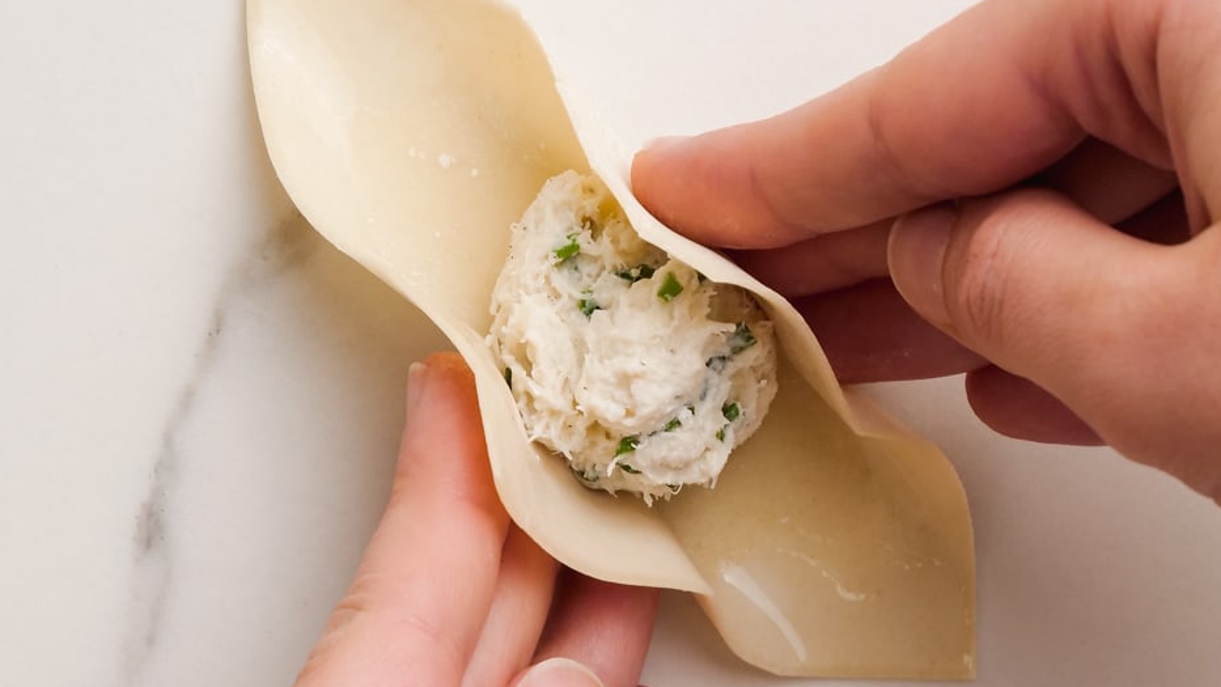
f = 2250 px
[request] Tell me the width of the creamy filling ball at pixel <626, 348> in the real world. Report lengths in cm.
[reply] 3.8
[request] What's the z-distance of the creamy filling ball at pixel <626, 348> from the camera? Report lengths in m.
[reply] 0.259
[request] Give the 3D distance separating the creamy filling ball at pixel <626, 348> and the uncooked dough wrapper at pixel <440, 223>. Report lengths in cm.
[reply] 3.0
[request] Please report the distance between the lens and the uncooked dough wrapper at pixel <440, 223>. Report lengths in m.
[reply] 0.272
